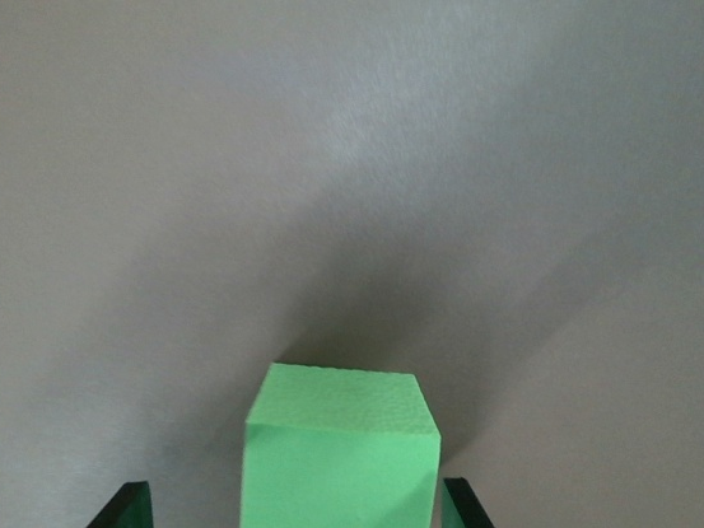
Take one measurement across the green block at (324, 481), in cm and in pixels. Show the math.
Physical size ~ 6.2 cm
Endpoints: (243, 475), (434, 490)
Size in the image = sqrt((434 - 243)**2 + (490 - 475)**2) = 192 px
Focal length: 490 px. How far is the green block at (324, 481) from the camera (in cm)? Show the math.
Depth = focal length * physical size / size in the image = 490 * 6.2 / 192 = 15.8 cm
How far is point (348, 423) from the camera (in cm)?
16.1
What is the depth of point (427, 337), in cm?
20.5
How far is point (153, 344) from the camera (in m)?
0.21
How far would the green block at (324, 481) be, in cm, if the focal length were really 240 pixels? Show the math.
Depth = focal length * physical size / size in the image = 240 * 6.2 / 192 = 7.8 cm
